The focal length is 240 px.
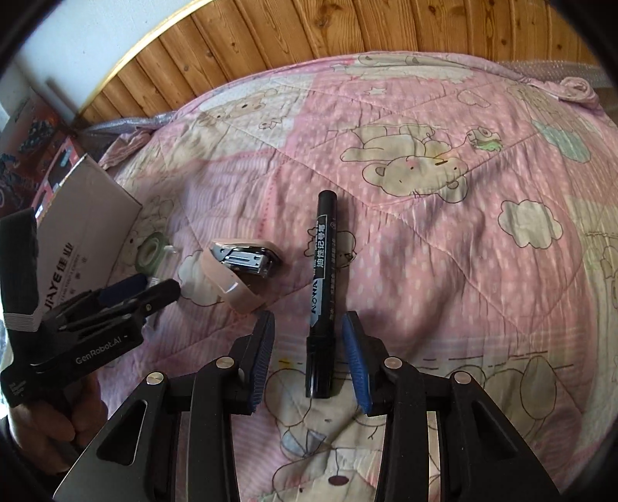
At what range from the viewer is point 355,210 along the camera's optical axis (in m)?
0.162

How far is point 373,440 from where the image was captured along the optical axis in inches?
3.66

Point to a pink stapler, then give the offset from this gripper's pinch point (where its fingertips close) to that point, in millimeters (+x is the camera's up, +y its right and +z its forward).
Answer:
(241, 268), offset (28, -42, 20)

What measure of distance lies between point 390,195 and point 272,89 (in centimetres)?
30.8

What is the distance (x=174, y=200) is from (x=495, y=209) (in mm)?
315

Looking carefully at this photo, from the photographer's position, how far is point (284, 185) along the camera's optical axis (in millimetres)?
195

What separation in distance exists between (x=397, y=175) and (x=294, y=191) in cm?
8.3

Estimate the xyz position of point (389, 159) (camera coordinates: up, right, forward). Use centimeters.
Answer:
(8.0, 6.9, 17.6)

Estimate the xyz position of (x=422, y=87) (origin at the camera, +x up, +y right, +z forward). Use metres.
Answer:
(0.218, 0.151, 0.223)

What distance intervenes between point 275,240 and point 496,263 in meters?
0.153

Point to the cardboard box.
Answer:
(83, 228)

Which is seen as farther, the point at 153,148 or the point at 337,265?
the point at 153,148

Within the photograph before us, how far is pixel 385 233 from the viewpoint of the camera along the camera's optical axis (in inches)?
5.61

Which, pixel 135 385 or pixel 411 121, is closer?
pixel 135 385

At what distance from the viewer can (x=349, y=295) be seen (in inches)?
5.27

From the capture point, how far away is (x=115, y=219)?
0.234m

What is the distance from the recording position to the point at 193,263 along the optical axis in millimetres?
187

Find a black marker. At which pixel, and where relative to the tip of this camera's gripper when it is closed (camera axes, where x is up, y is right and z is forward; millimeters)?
(322, 295), offset (15, 8, 0)

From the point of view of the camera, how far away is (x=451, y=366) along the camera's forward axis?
99mm

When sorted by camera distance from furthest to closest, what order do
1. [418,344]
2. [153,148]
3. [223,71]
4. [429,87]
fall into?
[153,148], [223,71], [429,87], [418,344]
